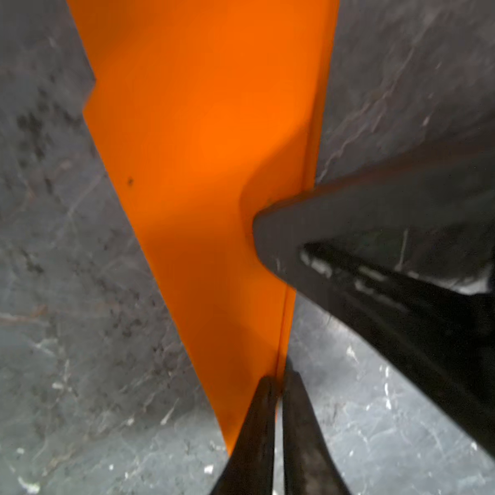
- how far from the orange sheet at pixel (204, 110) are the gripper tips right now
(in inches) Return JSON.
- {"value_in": 3}
